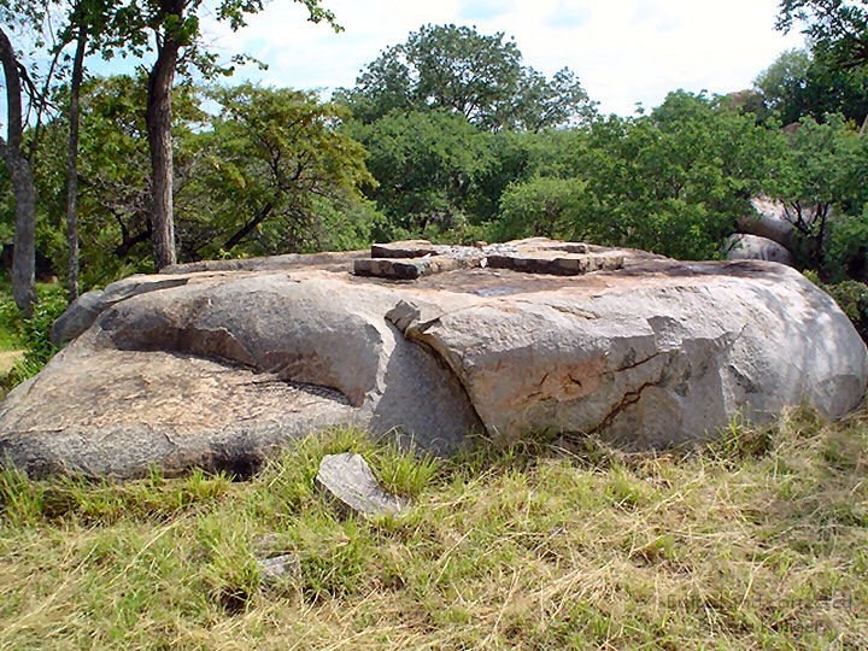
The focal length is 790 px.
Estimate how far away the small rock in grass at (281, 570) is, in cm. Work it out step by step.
Opposite edges: (260, 571), (300, 563)
True span ≈ 14.8 cm
Span in pixels = √((300 − 260)² + (571 − 563)²) = 41 px
Distance from the camera = focal length × true span ÷ span in pixels = 790 × 14.8 ÷ 41 = 285.2 cm
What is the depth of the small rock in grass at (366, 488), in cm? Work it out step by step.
Opposite edges: (327, 454), (385, 514)
True span ≈ 34.5 cm
Span in pixels = √((385 − 327)² + (514 − 454)²) = 83 px
Distance from the camera = focal length × true span ÷ span in pixels = 790 × 34.5 ÷ 83 = 328.4 cm
